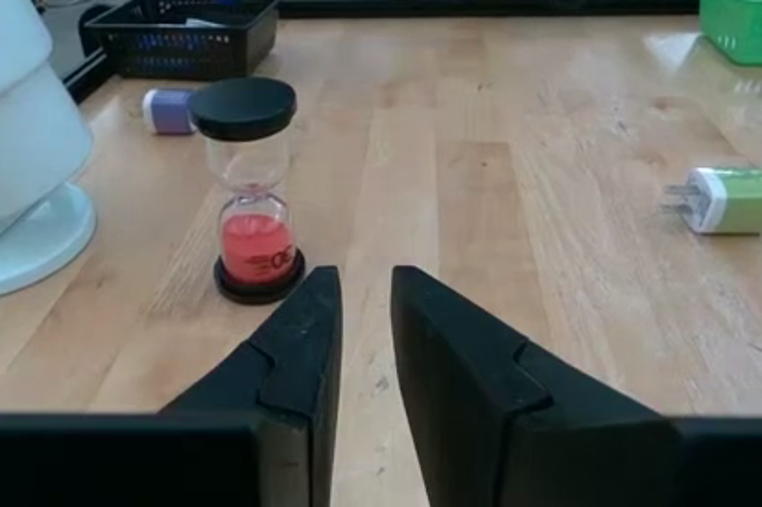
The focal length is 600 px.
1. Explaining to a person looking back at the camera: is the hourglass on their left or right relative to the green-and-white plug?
Right.
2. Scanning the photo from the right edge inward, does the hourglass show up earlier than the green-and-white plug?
No.
